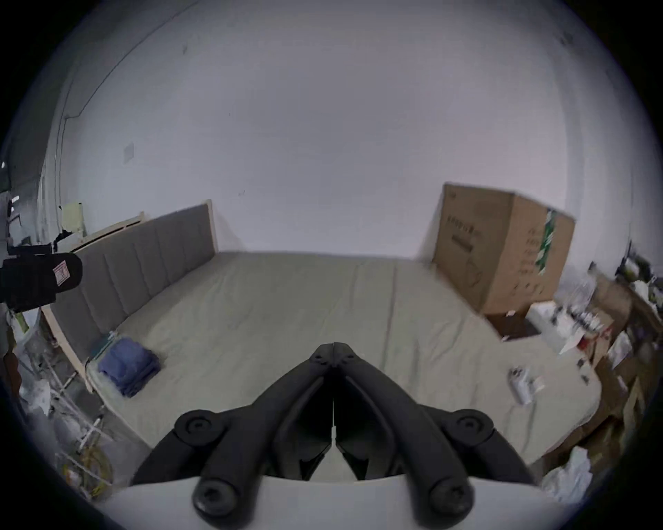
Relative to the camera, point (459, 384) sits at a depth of 38 cm.
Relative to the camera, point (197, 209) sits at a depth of 102 cm.
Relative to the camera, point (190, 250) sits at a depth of 98 cm.
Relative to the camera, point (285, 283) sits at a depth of 87 cm.
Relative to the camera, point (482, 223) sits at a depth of 66 cm.
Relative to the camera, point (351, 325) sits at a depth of 62 cm.
